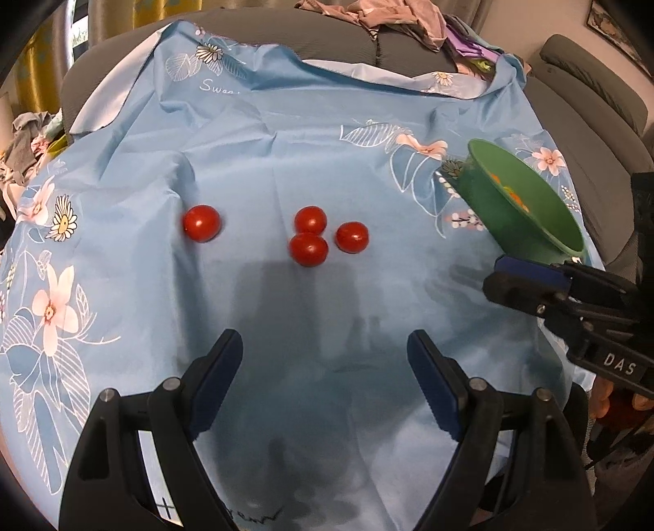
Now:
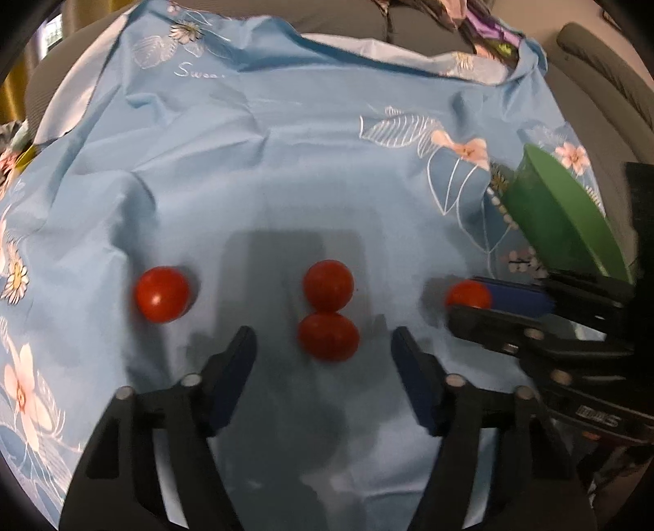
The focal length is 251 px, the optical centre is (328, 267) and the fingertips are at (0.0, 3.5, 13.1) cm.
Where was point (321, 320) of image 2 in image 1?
[304, 237]
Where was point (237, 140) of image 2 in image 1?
[254, 138]
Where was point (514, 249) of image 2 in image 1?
[456, 212]
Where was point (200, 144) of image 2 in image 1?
[227, 139]
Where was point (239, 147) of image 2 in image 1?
[255, 143]
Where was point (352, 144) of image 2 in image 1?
[335, 144]
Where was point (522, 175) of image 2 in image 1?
[466, 160]
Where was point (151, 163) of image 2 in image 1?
[192, 148]
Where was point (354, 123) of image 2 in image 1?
[336, 129]
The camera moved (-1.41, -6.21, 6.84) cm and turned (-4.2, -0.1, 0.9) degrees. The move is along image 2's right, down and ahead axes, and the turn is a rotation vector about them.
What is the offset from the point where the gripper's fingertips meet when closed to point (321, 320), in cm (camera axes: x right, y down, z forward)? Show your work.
Same point in image 1: (304, 237)
Lens distortion: small
Without the rotation = (304, 237) rotated by (4.2, 0.1, -0.9) degrees = (304, 219)
Parallax in y = 219 - 320 = -101 px
Pixels from centre = 219 - 267 = -48 px
Depth = (focal length * move down - pixels from centre * move ahead) / parallax = (251 * (-6.21) - (-48) * 6.84) / (-101) = (-1558.71 - (-328.32)) / (-101) = -1230.39 / (-101) = 12.2 cm
Right of the camera = (x - centre x) * depth / focal length = (321 - 328) * 12.2 / 251 = -0.3 cm
Down from the camera = (y - centre y) * depth / focal length = (320 - 267) * 12.2 / 251 = 2.6 cm
From the fingertips = (right, down, depth) - fingertips = (-0.3, 2.6, 12.2) - (0.0, 3.5, 13.1) = (-0.3, -0.9, -0.9) cm
Between the fingers? maybe
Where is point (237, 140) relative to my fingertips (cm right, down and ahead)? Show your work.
Same point in image 1: (254, 138)
Lens distortion: too large to triangulate
Estimated depth: about 15.8 cm
Right of the camera: about -6.6 cm
Down from the camera: about -9.3 cm
From the fingertips = (right, down, depth) - fingertips = (-6.6, -9.3, 15.8) - (0.0, 3.5, 13.1) = (-6.6, -12.8, 2.7) cm
Between the fingers? no
